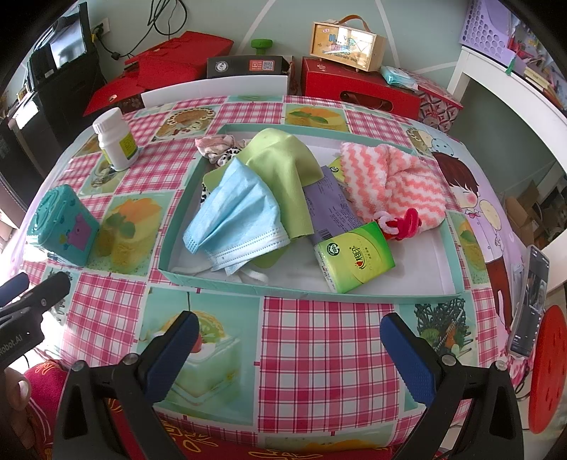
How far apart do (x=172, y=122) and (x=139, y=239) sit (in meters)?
0.278

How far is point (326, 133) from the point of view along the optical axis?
0.905ft

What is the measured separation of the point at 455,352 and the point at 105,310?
14.88 inches

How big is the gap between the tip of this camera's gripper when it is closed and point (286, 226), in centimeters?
6.1

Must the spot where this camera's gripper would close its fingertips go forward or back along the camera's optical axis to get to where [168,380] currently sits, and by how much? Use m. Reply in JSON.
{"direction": "back", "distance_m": 0.063}

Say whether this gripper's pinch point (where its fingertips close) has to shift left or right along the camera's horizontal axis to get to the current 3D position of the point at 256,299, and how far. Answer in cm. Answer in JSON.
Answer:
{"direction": "left", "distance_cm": 2.8}

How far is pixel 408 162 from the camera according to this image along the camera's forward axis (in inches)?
8.84

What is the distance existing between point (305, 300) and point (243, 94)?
1.457 feet

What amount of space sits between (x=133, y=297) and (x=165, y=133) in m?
0.306

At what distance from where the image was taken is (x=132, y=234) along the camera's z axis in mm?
213

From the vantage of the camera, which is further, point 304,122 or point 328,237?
point 304,122

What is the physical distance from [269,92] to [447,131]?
0.615 meters

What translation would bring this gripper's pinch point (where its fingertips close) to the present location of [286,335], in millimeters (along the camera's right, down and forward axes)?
(-2, 35, 43)

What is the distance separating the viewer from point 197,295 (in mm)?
184

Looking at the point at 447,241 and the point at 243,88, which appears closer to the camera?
the point at 447,241

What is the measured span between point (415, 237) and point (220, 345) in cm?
23.5

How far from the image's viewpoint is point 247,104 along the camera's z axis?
0.355 metres

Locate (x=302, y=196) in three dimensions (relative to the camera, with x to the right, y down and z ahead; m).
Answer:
(0.011, -0.040, 0.161)

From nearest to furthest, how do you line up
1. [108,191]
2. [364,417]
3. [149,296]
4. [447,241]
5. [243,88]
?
1. [364,417]
2. [149,296]
3. [447,241]
4. [108,191]
5. [243,88]

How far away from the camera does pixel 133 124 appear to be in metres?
0.338

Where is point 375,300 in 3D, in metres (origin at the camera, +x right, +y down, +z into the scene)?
(0.076, 0.044, 0.174)

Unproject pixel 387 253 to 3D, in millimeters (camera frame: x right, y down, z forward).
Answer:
(91, 4, 182)

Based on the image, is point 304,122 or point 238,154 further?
point 304,122

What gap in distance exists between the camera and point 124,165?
26.2 centimetres

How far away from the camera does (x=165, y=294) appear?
7.20 inches

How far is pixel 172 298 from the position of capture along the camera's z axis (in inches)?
7.15

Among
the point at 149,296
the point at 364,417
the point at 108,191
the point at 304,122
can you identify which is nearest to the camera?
the point at 364,417
